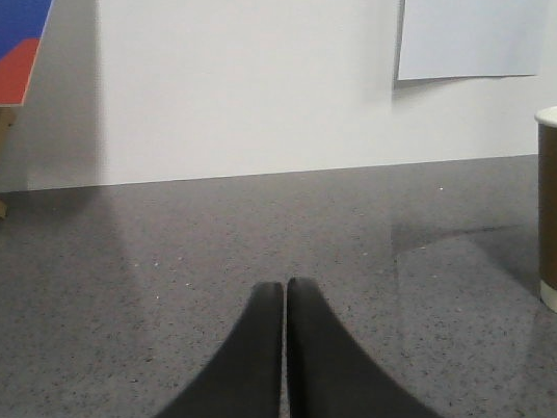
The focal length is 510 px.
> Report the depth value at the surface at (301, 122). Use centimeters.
68.8
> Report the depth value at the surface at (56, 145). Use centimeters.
66.2
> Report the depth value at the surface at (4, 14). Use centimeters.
44.2
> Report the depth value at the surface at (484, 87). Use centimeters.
69.1
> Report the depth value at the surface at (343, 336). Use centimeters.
9.1
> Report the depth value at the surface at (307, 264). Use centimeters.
44.0
